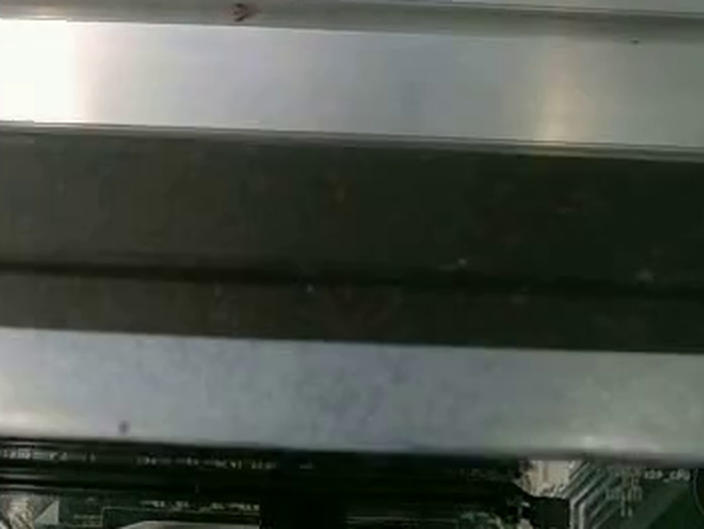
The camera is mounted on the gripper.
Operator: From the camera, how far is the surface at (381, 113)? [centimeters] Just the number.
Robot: 23.0
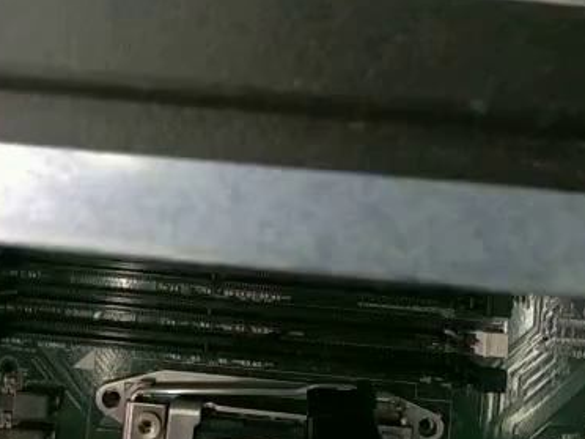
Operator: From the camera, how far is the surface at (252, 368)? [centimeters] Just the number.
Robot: 18.8
